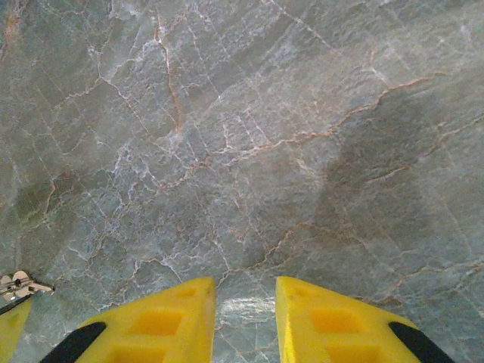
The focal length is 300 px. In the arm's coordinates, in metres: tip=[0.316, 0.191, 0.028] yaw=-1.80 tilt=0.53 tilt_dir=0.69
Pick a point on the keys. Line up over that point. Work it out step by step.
Keys: at (20, 285)
Where the gripper would land: (260, 274)
Offset right in the image ~ -0.140 m
Offset up in the image ~ -0.033 m
Image right, in the arm's axes = (cos(yaw), sin(yaw)) = (cos(-1.80), sin(-1.80)) = (-0.227, -0.974)
Image up, in the arm's axes = (-sin(yaw), cos(yaw)) = (0.974, -0.227)
Move = offset right * image right + offset up * image up = -0.140 * (-0.227, -0.974) + (-0.033) * (0.974, -0.227) = (0.000, 0.144) m
Goal = tip + move = (0.316, 0.191) + (0.000, 0.144) = (0.316, 0.335) m
Distance to move = sqrt(0.000**2 + 0.144**2) = 0.144 m
Lined up before moving (within 0.02 m)? 0.144 >= 0.02, so no
